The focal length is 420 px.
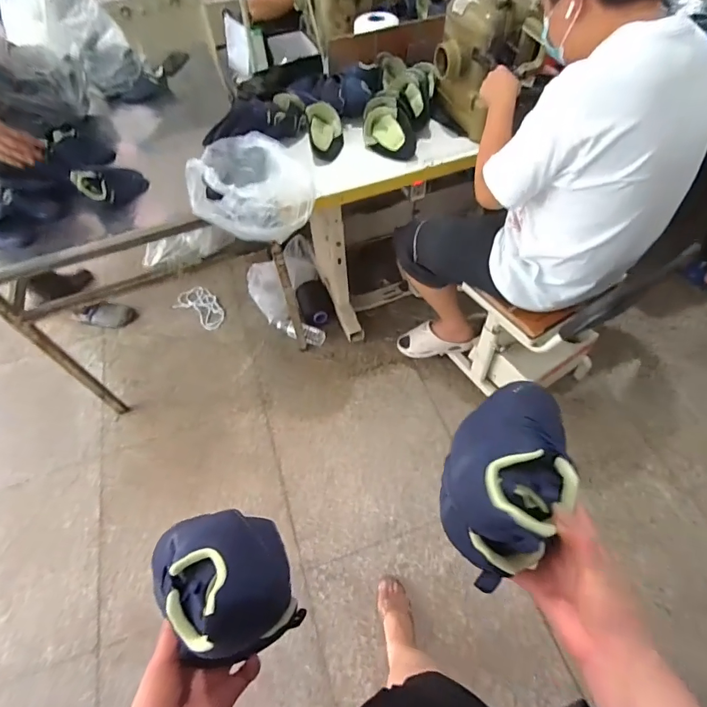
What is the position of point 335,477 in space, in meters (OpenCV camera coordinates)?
(-0.062, 0.428, 1.451)

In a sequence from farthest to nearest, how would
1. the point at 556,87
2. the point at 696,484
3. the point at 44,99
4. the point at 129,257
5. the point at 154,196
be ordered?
the point at 129,257 → the point at 154,196 → the point at 696,484 → the point at 44,99 → the point at 556,87

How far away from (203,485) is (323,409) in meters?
0.496

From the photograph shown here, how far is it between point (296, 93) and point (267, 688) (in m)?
1.673

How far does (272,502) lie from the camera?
143.2 cm

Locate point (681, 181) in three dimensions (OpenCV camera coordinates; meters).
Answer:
(0.710, -0.373, 0.907)

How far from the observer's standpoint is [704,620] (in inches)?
46.61

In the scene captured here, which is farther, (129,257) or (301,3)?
(129,257)

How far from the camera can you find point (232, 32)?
1.348 m

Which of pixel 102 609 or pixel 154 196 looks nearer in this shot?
pixel 102 609

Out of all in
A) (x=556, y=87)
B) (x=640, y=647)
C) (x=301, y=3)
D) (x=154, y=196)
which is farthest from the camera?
(x=154, y=196)

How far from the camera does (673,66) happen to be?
74.7 centimetres

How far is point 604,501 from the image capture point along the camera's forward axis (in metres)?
1.329

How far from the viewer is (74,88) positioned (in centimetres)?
132.2

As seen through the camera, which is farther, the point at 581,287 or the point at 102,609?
the point at 102,609

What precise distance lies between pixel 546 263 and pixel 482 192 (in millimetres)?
234

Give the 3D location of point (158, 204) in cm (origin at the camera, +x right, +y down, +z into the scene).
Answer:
(-83.4, -63.9, 179.5)

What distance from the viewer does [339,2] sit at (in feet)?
4.714

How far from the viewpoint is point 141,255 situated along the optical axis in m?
2.106

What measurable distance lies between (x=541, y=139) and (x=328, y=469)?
1.147 m

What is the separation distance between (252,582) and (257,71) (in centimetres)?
150.9

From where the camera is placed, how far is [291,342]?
5.811 feet

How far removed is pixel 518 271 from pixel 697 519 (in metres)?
0.959
